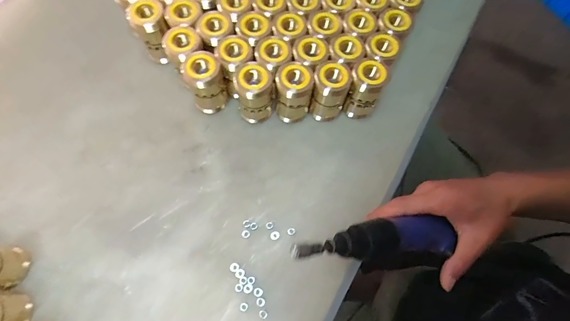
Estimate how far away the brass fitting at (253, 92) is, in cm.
37.2
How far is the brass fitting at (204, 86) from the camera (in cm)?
37.6
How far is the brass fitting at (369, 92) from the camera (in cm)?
38.1
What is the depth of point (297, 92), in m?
0.354
